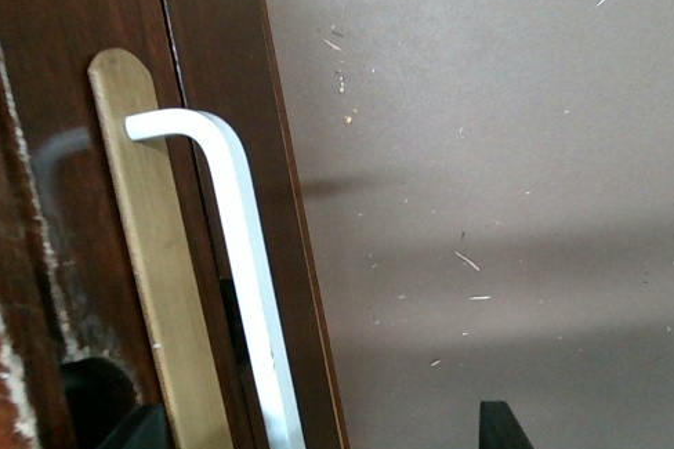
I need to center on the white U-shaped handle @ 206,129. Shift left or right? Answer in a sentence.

Relative to my fingers, the white U-shaped handle @ 206,129 is on my left.

